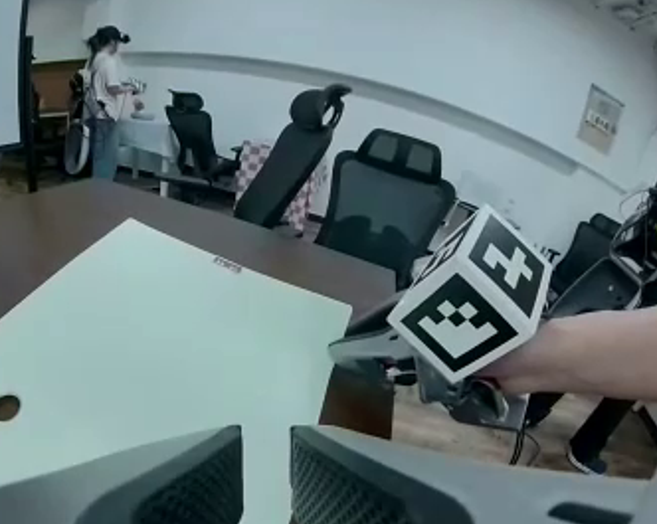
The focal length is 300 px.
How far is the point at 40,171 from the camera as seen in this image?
2.387 m

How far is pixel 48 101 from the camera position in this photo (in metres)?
2.489

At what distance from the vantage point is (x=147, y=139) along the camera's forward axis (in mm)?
2355

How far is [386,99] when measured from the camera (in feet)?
8.604

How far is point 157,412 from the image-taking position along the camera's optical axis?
19.1cm

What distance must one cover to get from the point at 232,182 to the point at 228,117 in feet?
2.407

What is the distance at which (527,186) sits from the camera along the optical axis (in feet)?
8.964

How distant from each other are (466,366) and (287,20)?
10.320ft

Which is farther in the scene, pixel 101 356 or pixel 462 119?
pixel 462 119

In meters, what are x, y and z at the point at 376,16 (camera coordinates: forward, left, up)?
(2.269, -0.513, 2.128)

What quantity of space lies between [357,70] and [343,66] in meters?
0.127

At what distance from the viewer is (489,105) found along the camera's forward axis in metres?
2.490

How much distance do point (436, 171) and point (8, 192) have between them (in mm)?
3617

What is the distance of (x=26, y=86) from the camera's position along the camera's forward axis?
503mm

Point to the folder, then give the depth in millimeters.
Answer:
(137, 337), 235 millimeters

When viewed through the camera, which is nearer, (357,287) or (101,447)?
(101,447)

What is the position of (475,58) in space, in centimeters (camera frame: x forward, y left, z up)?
(233.4, -135.5, 176.8)

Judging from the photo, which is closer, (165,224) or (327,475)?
(327,475)
